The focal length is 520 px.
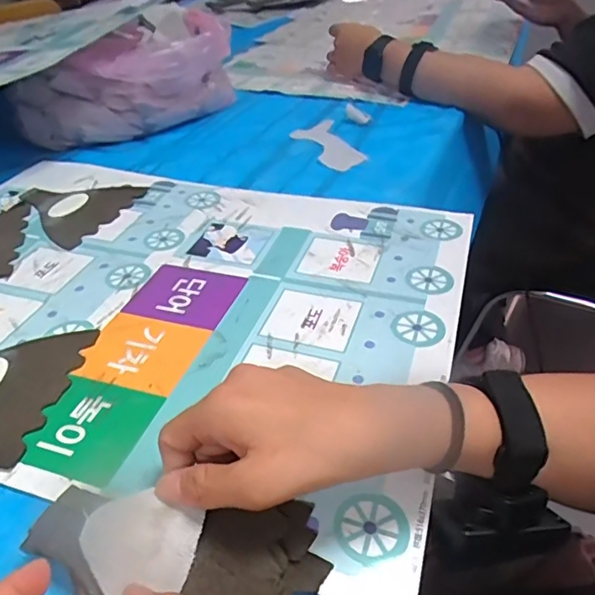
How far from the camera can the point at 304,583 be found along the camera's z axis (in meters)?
0.262

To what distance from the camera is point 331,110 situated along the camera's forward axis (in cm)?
78.0

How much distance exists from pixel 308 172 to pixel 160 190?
176 mm

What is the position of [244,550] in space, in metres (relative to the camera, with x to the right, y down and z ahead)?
(-0.026, 0.127, 0.264)

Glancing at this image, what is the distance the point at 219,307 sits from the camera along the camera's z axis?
44.1 centimetres

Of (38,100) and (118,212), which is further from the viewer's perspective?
(38,100)

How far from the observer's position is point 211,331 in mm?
416

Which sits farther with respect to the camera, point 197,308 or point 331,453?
point 197,308

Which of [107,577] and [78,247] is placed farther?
[78,247]

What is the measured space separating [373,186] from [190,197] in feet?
0.684

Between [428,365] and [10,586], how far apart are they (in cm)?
27.5

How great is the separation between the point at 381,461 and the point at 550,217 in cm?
68.6

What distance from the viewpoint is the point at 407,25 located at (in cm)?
103.5

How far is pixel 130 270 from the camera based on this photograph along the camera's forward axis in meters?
0.487

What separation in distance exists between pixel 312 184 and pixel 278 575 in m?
0.445

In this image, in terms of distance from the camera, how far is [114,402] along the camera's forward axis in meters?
0.359

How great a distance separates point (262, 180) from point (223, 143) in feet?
0.393

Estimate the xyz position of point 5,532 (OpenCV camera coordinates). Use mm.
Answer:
(-160, 129, 288)

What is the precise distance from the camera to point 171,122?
741mm

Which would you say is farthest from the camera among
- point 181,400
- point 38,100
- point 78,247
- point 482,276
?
point 482,276

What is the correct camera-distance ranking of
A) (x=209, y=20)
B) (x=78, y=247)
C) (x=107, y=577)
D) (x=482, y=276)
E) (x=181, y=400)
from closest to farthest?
1. (x=107, y=577)
2. (x=181, y=400)
3. (x=78, y=247)
4. (x=209, y=20)
5. (x=482, y=276)

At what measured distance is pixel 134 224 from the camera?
55.4 centimetres

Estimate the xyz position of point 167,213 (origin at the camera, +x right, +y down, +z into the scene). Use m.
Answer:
(-0.141, -0.091, 0.570)
